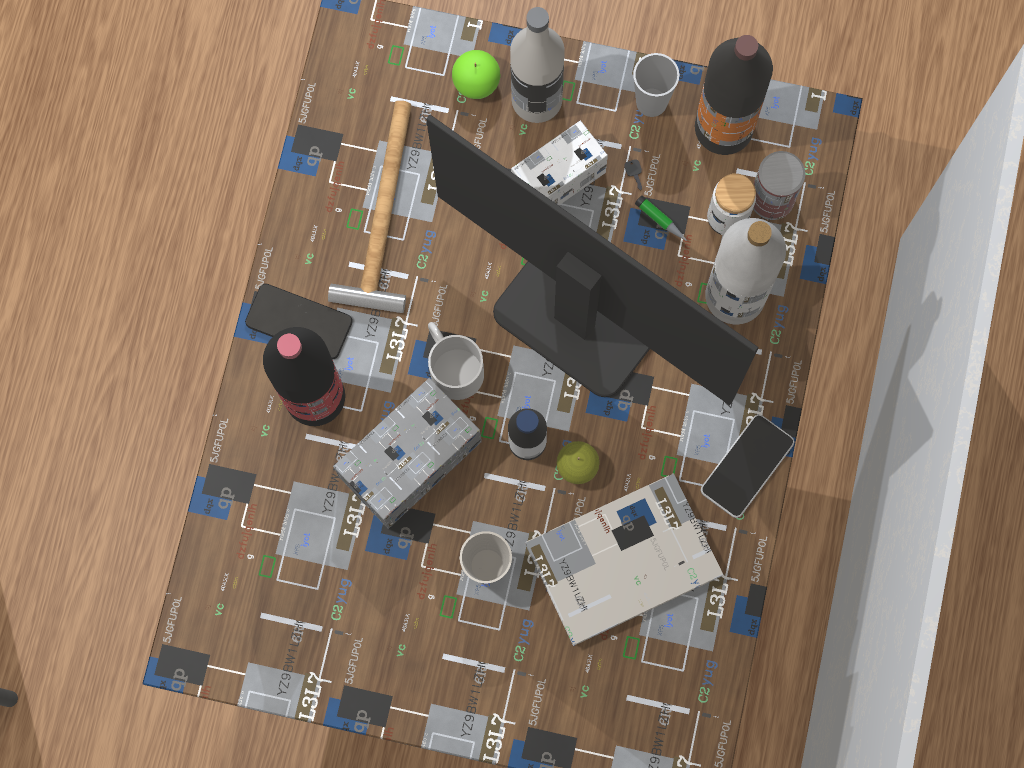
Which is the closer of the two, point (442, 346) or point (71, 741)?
point (442, 346)

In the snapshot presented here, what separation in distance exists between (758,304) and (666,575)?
402 millimetres

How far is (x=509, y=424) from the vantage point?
2680 mm

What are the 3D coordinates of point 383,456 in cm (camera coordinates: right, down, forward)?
(-17.8, 10.0, 269.2)

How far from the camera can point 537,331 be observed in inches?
110.64

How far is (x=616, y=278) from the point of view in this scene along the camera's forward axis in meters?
2.518

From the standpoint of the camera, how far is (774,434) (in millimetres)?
2776

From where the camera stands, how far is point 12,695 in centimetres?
330.0

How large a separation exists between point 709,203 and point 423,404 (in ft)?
1.740

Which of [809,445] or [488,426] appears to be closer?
[488,426]

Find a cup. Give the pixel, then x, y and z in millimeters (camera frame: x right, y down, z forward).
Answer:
(485, 557), at (-37, 245, 2745)

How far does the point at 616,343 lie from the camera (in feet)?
9.203

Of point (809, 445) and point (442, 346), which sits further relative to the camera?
point (809, 445)

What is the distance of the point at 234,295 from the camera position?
11.440 ft

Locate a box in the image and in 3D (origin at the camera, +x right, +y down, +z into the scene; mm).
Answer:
(408,453), at (-143, 96, 2693)

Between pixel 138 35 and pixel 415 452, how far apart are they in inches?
51.00

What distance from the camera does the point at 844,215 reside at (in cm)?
350.9

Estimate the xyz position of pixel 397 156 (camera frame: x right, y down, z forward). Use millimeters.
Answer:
(-168, -334, 2857)

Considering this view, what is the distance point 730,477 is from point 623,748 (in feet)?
1.344
